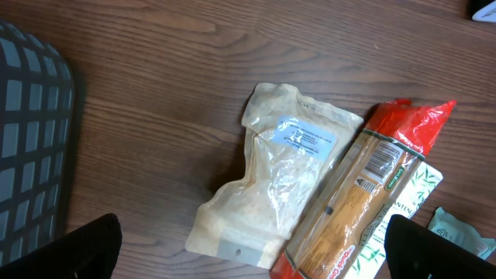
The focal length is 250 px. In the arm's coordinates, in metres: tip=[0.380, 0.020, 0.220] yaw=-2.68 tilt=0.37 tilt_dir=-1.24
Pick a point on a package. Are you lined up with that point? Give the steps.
Package: pixel (300, 130)
Where the gripper would land: (239, 150)
Offset right in the image ≈ 0.067 m
Offset up in the image ≈ 0.028 m
Image right, in the arm's axes = (cos(yaw), sin(yaw)) = (cos(-2.68), sin(-2.68)) = (-0.895, -0.445)
Image up, in the arm's axes = (-sin(yaw), cos(yaw)) = (0.445, -0.895)
Move = offset right * image right + offset up * image up = 0.067 * (-0.895, -0.445) + 0.028 * (0.445, -0.895) = (-0.048, -0.055) m
Target = tip + move = (0.380, 0.020) + (-0.048, -0.055) = (0.332, -0.035) m
Length of the move = sqrt((-0.048)^2 + (-0.055)^2) = 0.073 m
Lined up (within 0.02 m)? 0.073 >= 0.02, so no
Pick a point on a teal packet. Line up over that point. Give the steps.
Teal packet: pixel (457, 232)
Where the gripper would land: (239, 150)
Offset right in the image ≈ 0.299 m
Offset up in the image ≈ -0.110 m
Image right, in the arm's axes = (cos(yaw), sin(yaw)) = (cos(-2.68), sin(-2.68)) = (-0.895, -0.445)
Image up, in the arm's axes = (-sin(yaw), cos(yaw)) = (0.445, -0.895)
Move = offset right * image right + offset up * image up = 0.299 * (-0.895, -0.445) + (-0.110) * (0.445, -0.895) = (-0.317, -0.035) m
Target = tip + move = (0.380, 0.020) + (-0.317, -0.035) = (0.063, -0.015) m
Length of the move = sqrt((-0.317)^2 + (-0.035)^2) = 0.319 m
Lined up before the move (within 0.02 m)? 0.319 >= 0.02, so no
